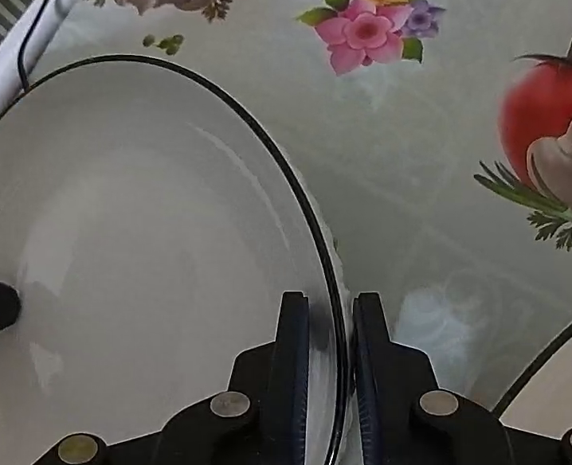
> How far away does the table located at (401, 135) sit from the point where this was shot?
It's roughly 0.168 metres from the lens.
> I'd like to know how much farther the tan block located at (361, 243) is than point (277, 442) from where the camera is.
I can't find the tan block in this picture.
> Which object has the greater depth, point (339, 404) or point (77, 291)?
Point (77, 291) is farther.
